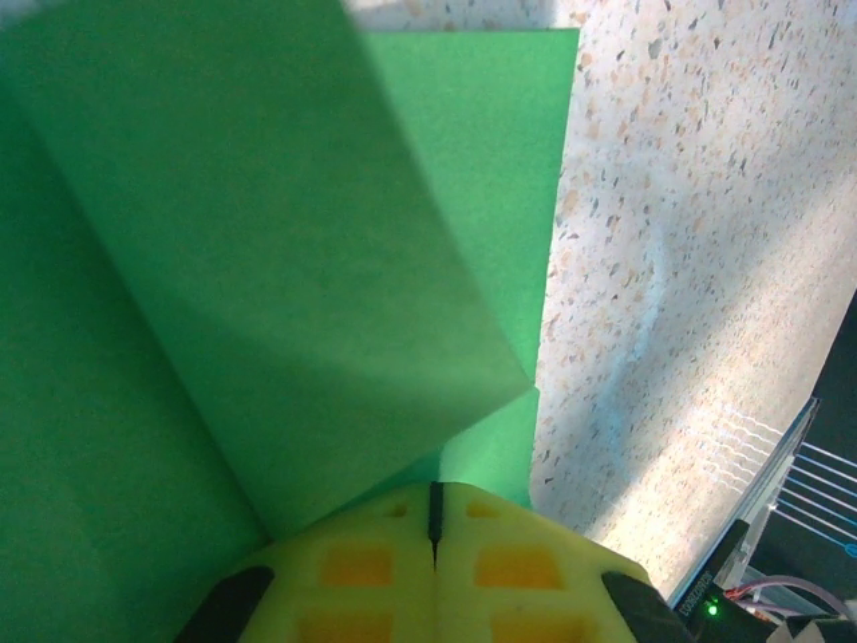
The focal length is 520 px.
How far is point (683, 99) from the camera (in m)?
0.11
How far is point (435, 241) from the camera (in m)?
0.07
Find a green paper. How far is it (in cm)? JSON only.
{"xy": [228, 146], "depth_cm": 4.8}
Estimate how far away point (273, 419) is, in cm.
6.2
